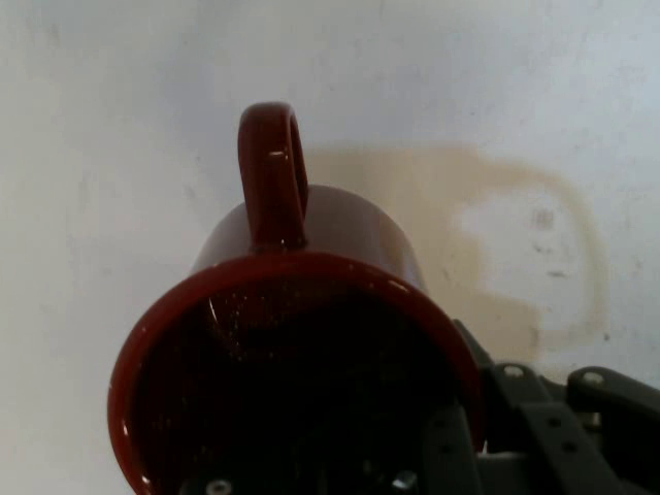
Between the point at (531, 284) and the point at (92, 227), what's the distance, in mm? Number only.
222

is the point at (546, 238) further away than 100 millimeters from cam
Answer yes or no.
Yes

What's the depth of the point at (92, 227) in this frame, in mm? Number only.
328

How far is the point at (481, 319) located from the point at (546, 238), in mm? Number only.
47

Tell me how far into the scene the point at (481, 319) sits, measured from the camera. Use mm. Number only.
293

Tell me how far into the scene the point at (531, 284) sits, measured from the camera. Use mm. Number only.
285

Tell me how far into the scene the point at (429, 285) sits, measured from the camera. Use mm. Number only.
295

From the camera, how far is the point at (264, 71), in mm? Number only.
295

